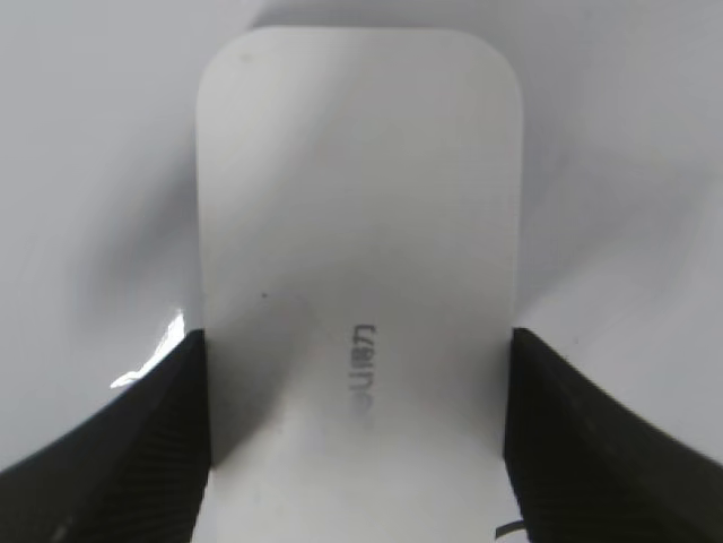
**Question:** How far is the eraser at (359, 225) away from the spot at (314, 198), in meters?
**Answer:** Straight line: 0.010 meters.

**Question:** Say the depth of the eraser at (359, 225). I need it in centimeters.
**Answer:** I'd estimate 10.2 centimeters.

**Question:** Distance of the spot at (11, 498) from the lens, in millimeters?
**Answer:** Maybe 64 millimeters.

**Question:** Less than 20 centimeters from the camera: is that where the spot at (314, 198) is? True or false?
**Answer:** true

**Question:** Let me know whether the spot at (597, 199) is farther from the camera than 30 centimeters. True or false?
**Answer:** false

